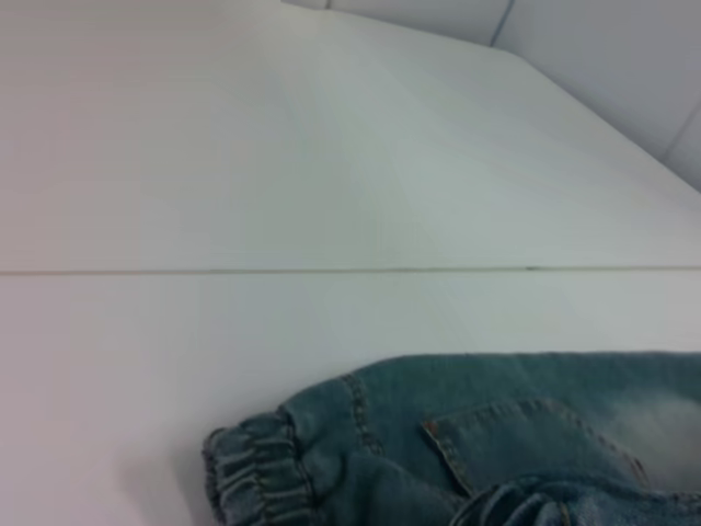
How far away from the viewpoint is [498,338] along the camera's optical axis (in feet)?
1.525

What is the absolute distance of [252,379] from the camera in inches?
13.80

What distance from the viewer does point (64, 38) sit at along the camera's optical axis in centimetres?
58.1

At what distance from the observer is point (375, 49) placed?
899 mm

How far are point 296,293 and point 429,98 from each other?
48.3 cm

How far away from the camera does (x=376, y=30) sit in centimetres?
98.3

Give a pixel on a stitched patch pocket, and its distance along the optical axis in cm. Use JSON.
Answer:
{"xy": [516, 445], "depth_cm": 37.8}

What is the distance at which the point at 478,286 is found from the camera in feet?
1.668

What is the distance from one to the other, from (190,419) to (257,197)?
0.699 ft

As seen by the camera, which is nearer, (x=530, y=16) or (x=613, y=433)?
(x=613, y=433)

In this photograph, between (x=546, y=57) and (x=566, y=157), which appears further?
(x=546, y=57)

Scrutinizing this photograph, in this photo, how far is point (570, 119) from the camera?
0.982 m

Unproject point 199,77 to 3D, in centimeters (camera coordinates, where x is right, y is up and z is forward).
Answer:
(-13.3, 17.5, 62.2)

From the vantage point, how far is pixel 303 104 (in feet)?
2.161

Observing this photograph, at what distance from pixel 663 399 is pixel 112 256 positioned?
1.244 feet

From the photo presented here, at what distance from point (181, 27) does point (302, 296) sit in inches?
16.36

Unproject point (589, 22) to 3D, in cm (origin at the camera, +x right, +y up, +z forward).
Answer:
(38.9, 38.5, 106.3)

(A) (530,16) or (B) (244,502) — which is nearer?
(B) (244,502)
